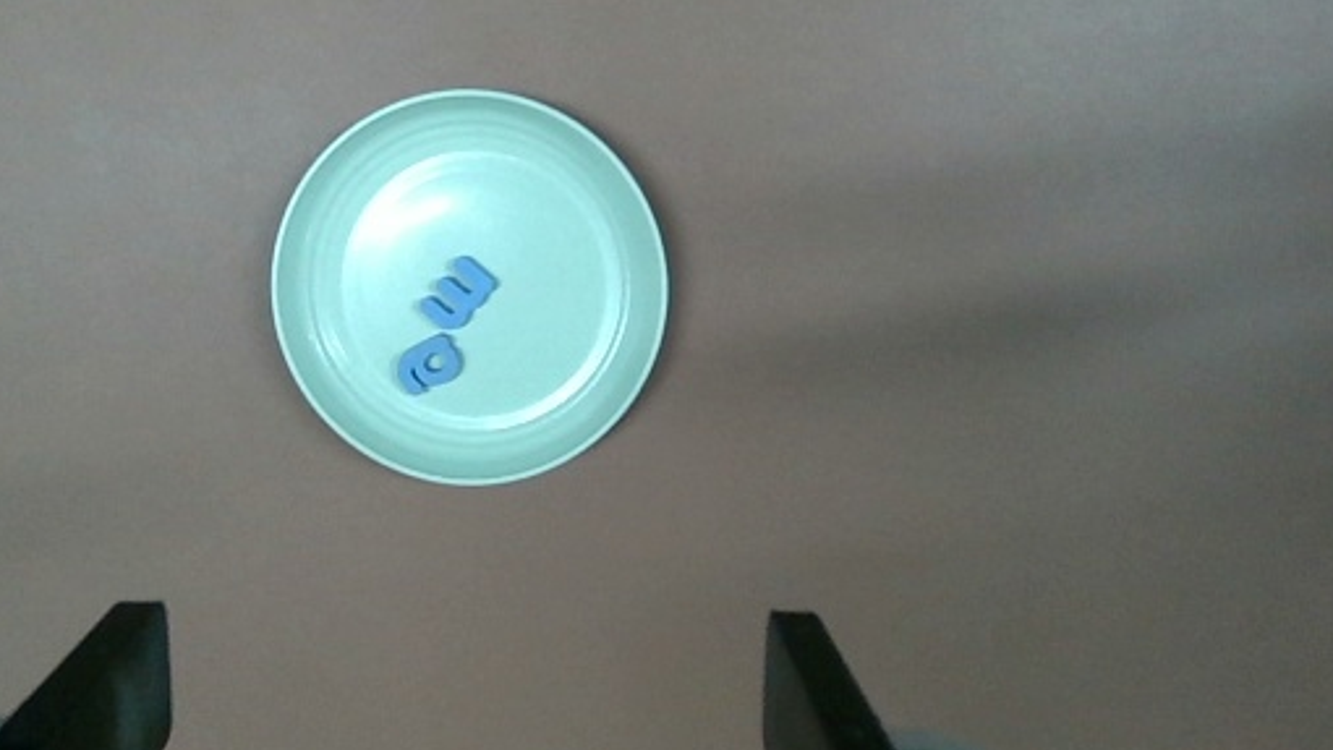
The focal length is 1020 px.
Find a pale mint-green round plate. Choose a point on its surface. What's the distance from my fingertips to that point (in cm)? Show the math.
Where the fingertips would meet: pixel (470, 661), depth ~ 16.4 cm
Pale mint-green round plate: pixel (469, 291), depth ~ 52.6 cm
Forward = object depth - fingertip depth = 52.6 - 16.4 = 36.2 cm
Right of the fingertips ~ -2.3 cm
Down from the fingertips ~ -5.5 cm
Total distance = sqrt(forward**2 + right**2 + down**2) = sqrt(36.2**2 + (-2.3)**2 + (-5.5)**2) = 36.7 cm
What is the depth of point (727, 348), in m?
0.530
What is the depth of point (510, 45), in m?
0.520
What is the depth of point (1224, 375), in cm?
52.0
